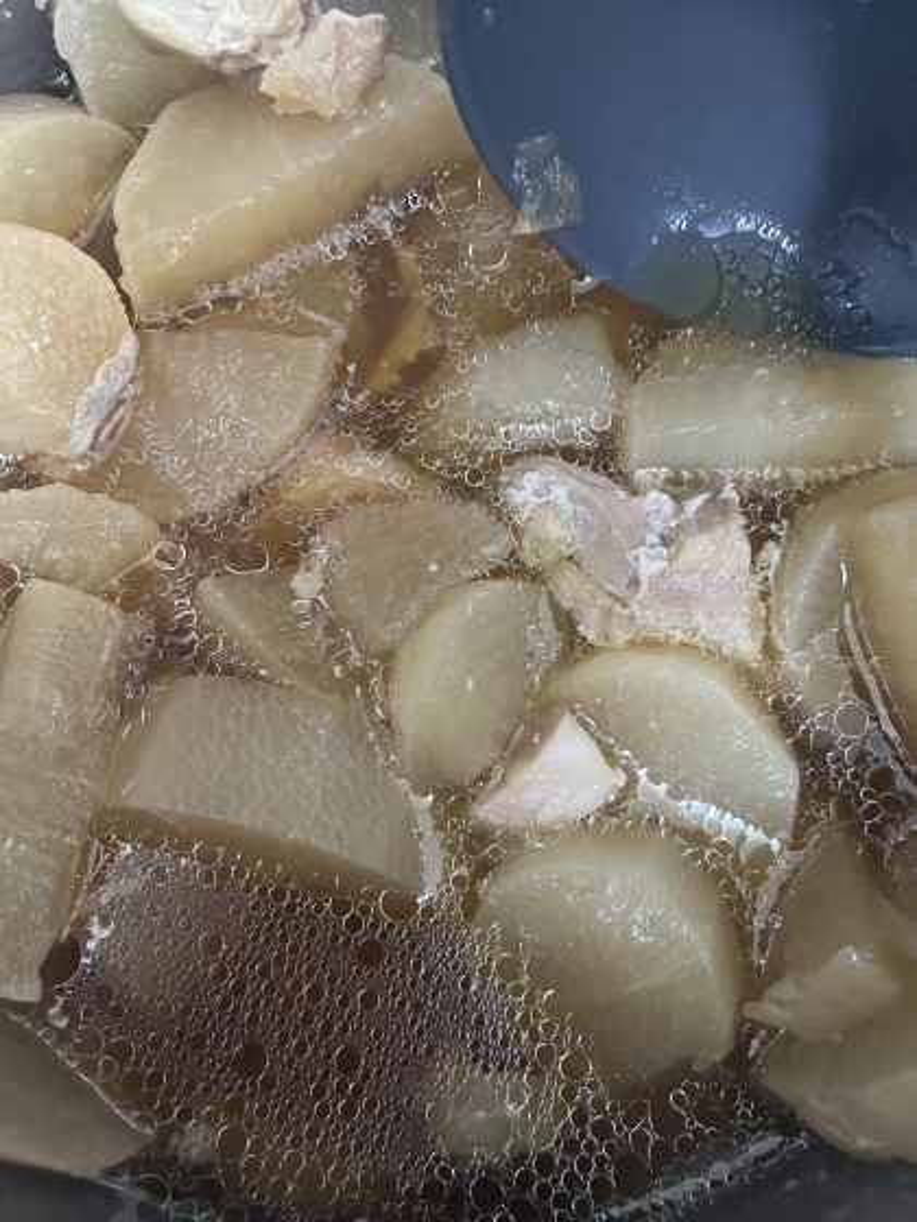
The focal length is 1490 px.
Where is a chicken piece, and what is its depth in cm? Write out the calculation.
Position in the image: (638, 557)
Edge pixels: (503, 492), (760, 618)
Apparent size = √((760 - 503)² + (618 - 492)²) = 286 px
Actual size ≈ 4.7 cm
Distance from the camera = focal length · actual size / apparent size = 1490 · 4.7 / 286 = 24.5 cm
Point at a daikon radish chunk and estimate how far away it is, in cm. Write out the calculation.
Position in the image: (269, 180)
Edge pixels: (121, 236), (453, 105)
Apparent size = √((453 - 121)² + (236 - 105)²) = 357 px
Actual size ≈ 6.2 cm
Distance from the camera = focal length · actual size / apparent size = 1490 · 6.2 / 357 = 25.9 cm
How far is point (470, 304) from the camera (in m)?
0.28
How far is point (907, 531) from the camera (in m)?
0.23
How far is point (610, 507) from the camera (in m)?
0.25
